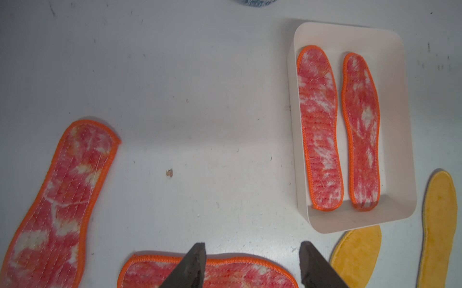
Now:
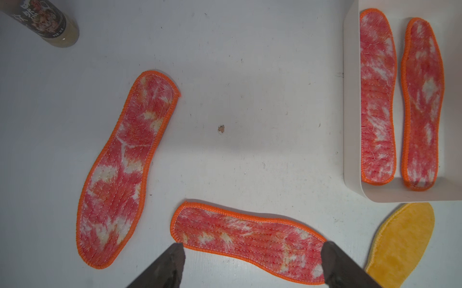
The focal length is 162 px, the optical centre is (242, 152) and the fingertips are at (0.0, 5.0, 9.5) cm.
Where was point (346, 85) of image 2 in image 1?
[292, 118]
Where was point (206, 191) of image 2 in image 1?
[157, 240]
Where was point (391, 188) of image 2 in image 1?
[342, 211]
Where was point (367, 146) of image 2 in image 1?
[316, 175]
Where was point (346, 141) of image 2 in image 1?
[296, 172]
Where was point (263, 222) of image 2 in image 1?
[220, 264]
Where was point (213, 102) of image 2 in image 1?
[158, 146]
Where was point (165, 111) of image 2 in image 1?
[102, 162]
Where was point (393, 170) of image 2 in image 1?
[341, 195]
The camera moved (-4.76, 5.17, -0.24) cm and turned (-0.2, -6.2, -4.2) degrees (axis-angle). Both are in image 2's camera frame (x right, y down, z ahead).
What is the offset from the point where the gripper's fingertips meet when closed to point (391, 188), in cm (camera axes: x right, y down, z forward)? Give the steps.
In image 1: (342, 211)
Lens distortion: small
Corrected for the turn = (342, 211) rotated by (0.2, 6.2, 4.2) degrees = (363, 223)
Disparity in y = 223 - 188 = 35 px
Pixels from centre = 223 - 152 = 71 px
Depth = (focal length * move down - pixels from centre * move ahead) / disparity = (162 * 5.17 - 71 * (-0.24)) / 35 = (837.54 - (-17.04)) / 35 = 854.58 / 35 = 24.4 cm
Right of the camera: about 22.5 cm
Down from the camera: about 5.0 cm
Offset = (right, down, depth) - fingertips = (22.5, 5.0, 24.4) - (0.0, 5.0, 9.5) = (22.5, 0.0, 14.9) cm
Between the fingers? no
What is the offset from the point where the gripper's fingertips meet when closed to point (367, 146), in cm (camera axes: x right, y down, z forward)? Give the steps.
In image 1: (316, 175)
Lens distortion: small
Corrected for the turn = (316, 175) rotated by (0.2, 6.2, 4.2) degrees = (336, 182)
Disparity in y = 182 - 146 = 36 px
Pixels from centre = 182 - 152 = 30 px
Depth = (focal length * move down - pixels from centre * move ahead) / disparity = (162 * 5.17 - 30 * (-0.24)) / 36 = (837.54 - (-7.2)) / 36 = 844.74 / 36 = 23.5 cm
Right of the camera = (x - centre x) * depth / focal length = (367 - 242) * 23.5 / 162 = 18.1 cm
Down from the camera = (y - centre y) * depth / focal length = (146 - 152) * 23.5 / 162 = -0.9 cm
Offset = (right, down, depth) - fingertips = (18.1, -0.9, 23.5) - (0.0, 5.0, 9.5) = (18.1, -5.9, 14.0) cm
Between the fingers? no
